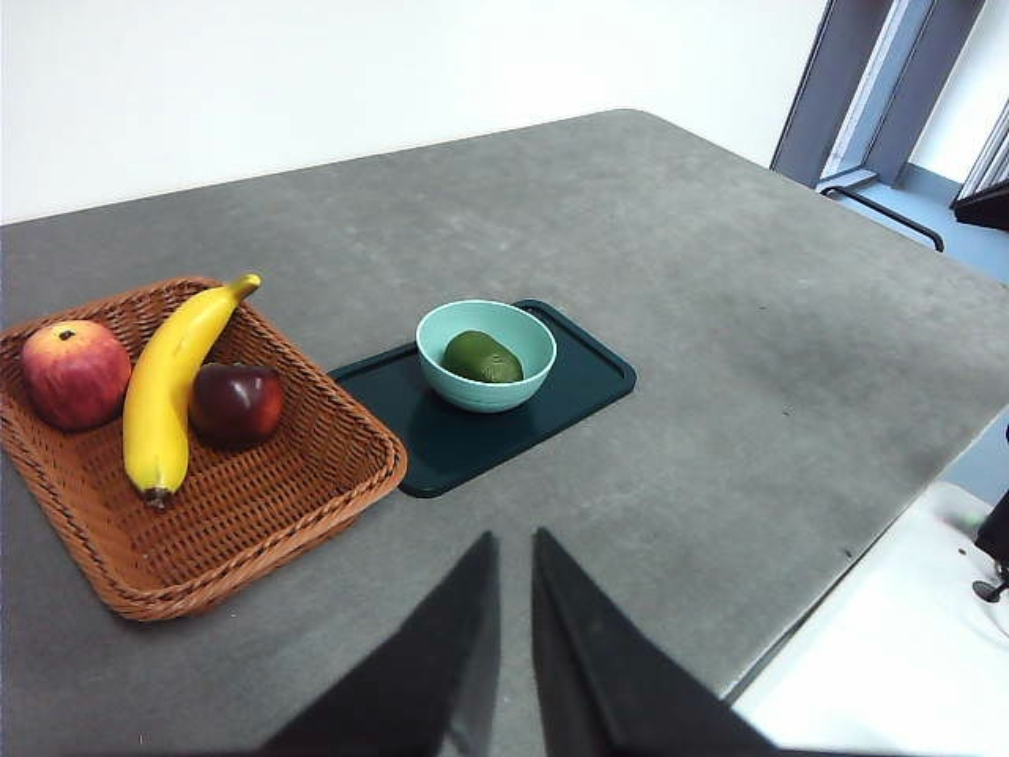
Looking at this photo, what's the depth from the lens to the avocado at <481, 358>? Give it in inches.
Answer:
24.4
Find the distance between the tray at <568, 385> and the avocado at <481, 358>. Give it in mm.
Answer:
98
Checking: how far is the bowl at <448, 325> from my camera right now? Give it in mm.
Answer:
648
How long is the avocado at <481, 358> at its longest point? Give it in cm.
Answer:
7.0
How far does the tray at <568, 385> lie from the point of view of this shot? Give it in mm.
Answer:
674
